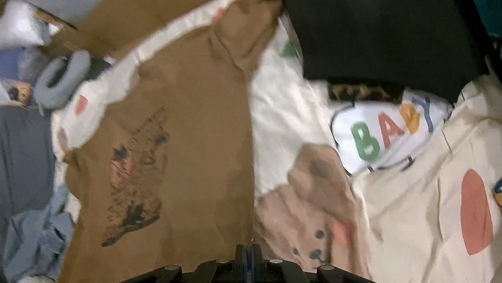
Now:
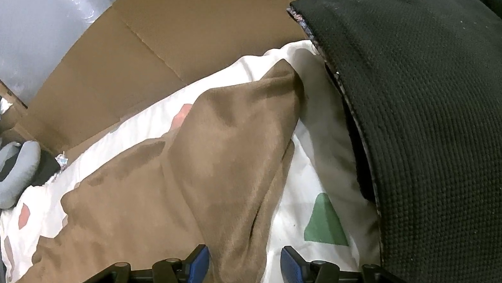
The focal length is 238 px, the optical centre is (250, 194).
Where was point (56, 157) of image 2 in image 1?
[104, 59]
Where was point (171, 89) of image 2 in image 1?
[206, 0]
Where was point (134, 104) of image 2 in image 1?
[177, 11]
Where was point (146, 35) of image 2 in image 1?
out of view
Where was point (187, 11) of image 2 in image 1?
out of view
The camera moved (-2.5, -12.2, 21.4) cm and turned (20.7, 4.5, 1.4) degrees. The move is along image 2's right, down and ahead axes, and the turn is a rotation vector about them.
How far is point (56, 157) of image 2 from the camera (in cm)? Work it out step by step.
Same point in image 1: (104, 59)
Lens distortion: too large to triangulate
Depth by eye ≈ 57.4 cm
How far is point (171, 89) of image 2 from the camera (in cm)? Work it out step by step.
Same point in image 1: (206, 0)
Lens distortion: too large to triangulate
Depth by eye ≈ 37.8 cm
